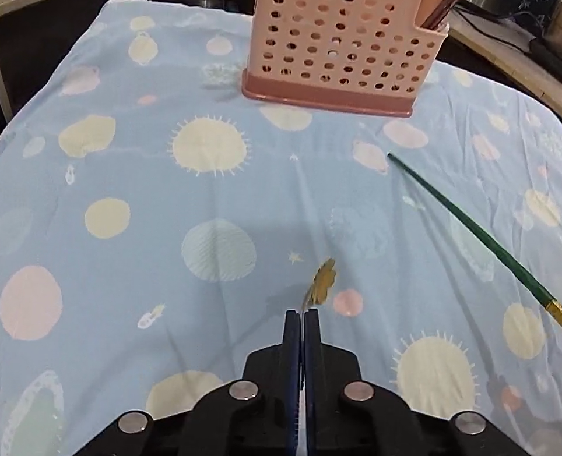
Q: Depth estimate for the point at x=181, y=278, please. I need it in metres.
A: 0.210 metres
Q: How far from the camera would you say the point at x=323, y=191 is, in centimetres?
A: 27.0 centimetres
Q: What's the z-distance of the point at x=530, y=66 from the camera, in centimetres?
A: 58.4 centimetres
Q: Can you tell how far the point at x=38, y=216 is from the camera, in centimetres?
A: 21.1 centimetres
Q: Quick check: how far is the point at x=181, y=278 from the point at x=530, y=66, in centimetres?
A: 80.4 centimetres
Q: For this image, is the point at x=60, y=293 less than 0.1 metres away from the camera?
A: no
